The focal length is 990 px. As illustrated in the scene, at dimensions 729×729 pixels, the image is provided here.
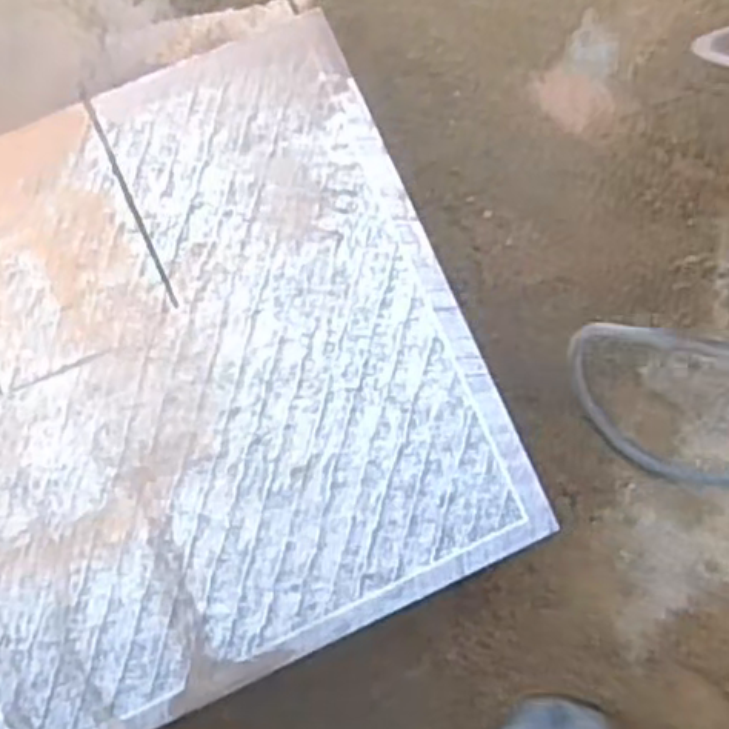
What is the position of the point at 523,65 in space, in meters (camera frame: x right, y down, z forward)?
(0.096, -0.180, 0.601)

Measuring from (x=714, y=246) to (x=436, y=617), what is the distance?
27.9cm

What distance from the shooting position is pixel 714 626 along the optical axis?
1.882ft

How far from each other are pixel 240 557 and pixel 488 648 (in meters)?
0.166

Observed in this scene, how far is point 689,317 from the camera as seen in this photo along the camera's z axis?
59.5cm

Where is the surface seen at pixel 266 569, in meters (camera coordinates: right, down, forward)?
(-0.048, 0.103, 0.496)

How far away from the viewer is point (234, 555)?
49.5 cm

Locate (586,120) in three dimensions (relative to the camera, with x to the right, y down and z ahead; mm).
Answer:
(135, -148, 602)

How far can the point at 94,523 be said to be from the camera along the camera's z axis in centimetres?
49.1

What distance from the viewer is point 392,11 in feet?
1.959

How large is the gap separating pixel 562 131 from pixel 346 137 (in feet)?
0.513

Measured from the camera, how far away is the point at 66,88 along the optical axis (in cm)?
57.5

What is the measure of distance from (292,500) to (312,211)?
0.147m

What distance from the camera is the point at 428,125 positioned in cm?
59.5

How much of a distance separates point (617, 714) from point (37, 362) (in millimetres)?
374

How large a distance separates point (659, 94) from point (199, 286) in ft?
1.015

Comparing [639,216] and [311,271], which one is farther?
[639,216]

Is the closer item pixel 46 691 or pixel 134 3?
pixel 46 691

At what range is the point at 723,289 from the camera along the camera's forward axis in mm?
596

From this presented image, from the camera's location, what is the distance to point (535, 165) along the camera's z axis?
59.8 centimetres
